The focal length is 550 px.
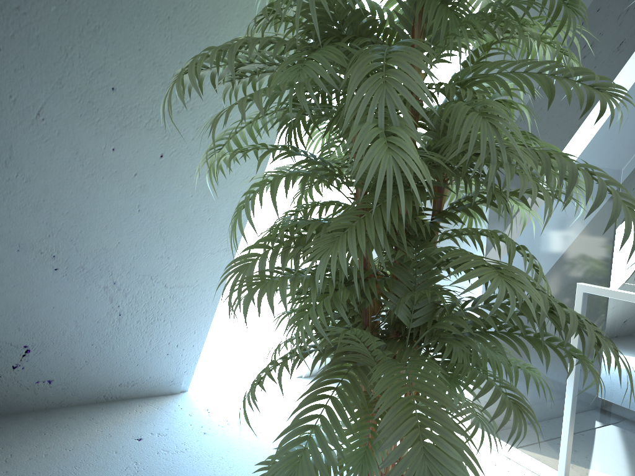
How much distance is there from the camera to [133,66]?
5.51ft

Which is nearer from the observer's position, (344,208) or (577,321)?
(577,321)

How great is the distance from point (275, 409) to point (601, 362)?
5.14 ft

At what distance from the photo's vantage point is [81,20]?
5.04 feet

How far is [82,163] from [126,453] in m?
1.24

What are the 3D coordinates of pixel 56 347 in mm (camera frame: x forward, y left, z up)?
(2412, 1146, -480)

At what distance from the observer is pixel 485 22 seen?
1.15 m

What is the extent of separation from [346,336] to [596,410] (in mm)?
1453

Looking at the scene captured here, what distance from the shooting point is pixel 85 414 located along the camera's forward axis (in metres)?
2.65

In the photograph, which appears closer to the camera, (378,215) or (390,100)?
(390,100)

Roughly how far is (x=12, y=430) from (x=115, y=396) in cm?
50

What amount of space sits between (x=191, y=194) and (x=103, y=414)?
51.0 inches

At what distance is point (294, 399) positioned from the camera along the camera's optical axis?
301 cm

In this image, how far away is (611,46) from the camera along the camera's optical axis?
2077 millimetres

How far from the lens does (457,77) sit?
50.4 inches

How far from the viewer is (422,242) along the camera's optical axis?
125 centimetres

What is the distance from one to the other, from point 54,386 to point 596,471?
2.37m

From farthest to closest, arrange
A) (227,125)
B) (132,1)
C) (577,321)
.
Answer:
(227,125)
(132,1)
(577,321)

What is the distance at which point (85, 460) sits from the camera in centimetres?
223

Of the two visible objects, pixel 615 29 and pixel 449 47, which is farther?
pixel 615 29

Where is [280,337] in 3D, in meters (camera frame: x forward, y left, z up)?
(3.54, 0.24, -0.64)

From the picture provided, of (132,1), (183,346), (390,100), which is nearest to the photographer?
(390,100)

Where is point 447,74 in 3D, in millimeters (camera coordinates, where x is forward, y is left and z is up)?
(2219, -524, 659)
